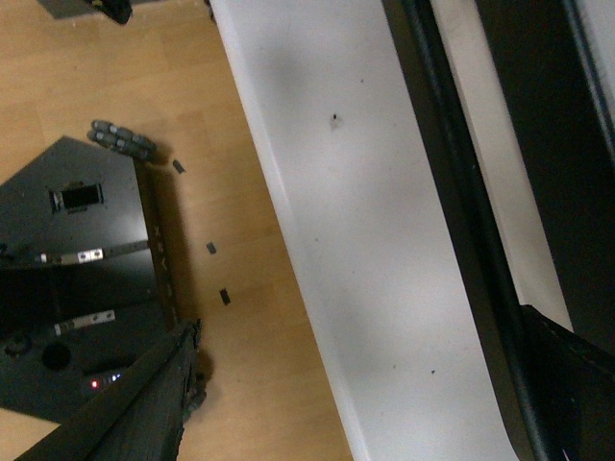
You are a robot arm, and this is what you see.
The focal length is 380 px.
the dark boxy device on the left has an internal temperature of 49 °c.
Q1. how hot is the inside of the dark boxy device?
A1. it's 49 °c inside.

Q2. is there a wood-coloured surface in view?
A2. yes, on the left side

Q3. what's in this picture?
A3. a tilted wrist-camera view of a white panel with dark edges, with a wooden floor and a dark boxy device off to the left.

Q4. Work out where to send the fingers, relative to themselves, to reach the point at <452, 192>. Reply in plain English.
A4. To bring the fingertips to the point at <452, 192>, the gripper must move 1.0 inches to the right, 1.3 inches up and 0.3 inches forward.

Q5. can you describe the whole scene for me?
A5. the camera looks at a long white surface running diagonally through the frame, with dark strips along its right side. on the left there's a wood-coloured floor with a dark, angular device on it that has a small red light. black gripper fingers poke in from the bottom corners.

